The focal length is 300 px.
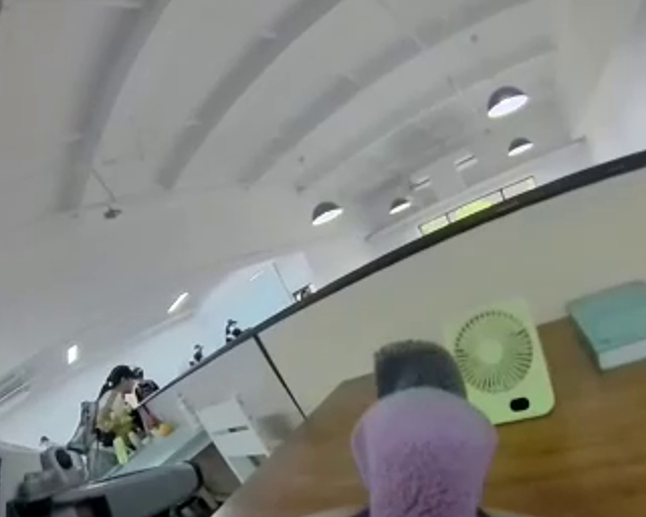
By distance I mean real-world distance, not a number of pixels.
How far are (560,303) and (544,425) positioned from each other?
0.361 meters

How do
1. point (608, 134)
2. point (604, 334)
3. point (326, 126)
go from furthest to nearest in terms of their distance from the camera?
1. point (326, 126)
2. point (608, 134)
3. point (604, 334)

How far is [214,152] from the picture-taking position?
4.694 m

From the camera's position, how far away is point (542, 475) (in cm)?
19.2

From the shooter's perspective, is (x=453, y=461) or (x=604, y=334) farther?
(x=604, y=334)

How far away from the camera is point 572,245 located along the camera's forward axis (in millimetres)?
488

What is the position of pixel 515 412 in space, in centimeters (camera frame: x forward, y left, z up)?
(29.5, -23.7, -18.8)

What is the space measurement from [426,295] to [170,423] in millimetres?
1950

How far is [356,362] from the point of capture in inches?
34.15

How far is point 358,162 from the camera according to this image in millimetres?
5879

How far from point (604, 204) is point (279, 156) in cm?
514.4

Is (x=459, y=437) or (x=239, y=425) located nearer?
(x=459, y=437)

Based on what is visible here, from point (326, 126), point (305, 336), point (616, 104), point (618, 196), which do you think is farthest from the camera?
point (326, 126)

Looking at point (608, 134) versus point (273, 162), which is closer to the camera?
point (608, 134)

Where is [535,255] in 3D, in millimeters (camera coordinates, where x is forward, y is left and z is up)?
(537, -426, 31)

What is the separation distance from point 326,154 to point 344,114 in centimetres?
89.0

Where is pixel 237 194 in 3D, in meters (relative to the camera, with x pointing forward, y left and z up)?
(5.547, 1.446, 1.082)

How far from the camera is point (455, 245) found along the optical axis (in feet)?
2.122

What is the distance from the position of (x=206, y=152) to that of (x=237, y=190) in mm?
1028

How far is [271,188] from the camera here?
599.1cm

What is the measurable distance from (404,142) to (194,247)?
386.2 centimetres

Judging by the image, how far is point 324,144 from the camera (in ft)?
17.204

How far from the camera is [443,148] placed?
5.743 metres
